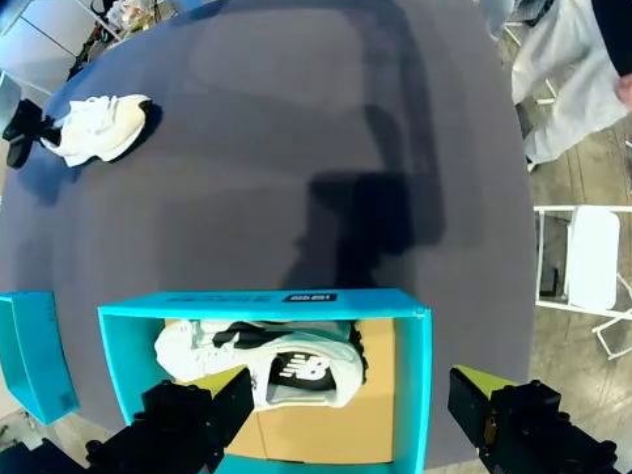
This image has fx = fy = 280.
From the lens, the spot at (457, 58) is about 37 cm away.
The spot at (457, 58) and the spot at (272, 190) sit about 39 cm from each other.
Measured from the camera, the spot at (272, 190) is 38 cm away.
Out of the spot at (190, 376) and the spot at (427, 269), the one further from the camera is the spot at (427, 269).
